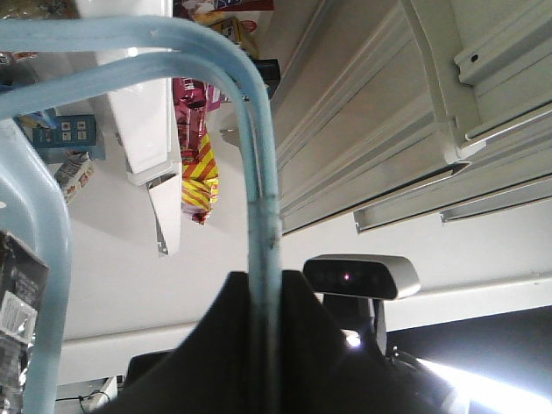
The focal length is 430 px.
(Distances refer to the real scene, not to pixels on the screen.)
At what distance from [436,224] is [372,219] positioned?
335mm

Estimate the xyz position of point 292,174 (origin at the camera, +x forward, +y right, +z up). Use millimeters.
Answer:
(1032, 39, 78)

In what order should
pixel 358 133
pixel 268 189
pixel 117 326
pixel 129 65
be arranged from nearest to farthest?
pixel 268 189
pixel 129 65
pixel 358 133
pixel 117 326

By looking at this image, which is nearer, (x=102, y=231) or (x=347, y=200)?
(x=347, y=200)

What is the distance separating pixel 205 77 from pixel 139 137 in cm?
16.6

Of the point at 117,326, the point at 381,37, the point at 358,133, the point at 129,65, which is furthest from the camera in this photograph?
the point at 117,326

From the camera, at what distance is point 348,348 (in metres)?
0.082

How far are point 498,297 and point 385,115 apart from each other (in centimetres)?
130.4

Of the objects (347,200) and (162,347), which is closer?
(347,200)

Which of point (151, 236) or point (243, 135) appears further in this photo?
point (151, 236)

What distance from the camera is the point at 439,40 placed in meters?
0.421

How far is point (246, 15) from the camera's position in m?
0.640

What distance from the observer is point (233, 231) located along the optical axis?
138.7 centimetres

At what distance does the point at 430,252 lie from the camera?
150.8cm

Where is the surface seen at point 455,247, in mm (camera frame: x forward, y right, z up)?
(1529, 623, -141)

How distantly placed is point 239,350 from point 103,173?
52.70 inches

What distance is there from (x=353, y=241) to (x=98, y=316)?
2.675 feet

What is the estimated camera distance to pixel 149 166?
0.341 meters

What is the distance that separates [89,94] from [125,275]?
123.9 cm

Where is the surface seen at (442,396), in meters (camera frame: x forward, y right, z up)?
(0.335, 0.125, -0.142)

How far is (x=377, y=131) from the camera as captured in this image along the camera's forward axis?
57.0 cm

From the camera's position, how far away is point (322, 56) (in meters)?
0.773

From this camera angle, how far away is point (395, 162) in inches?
22.16
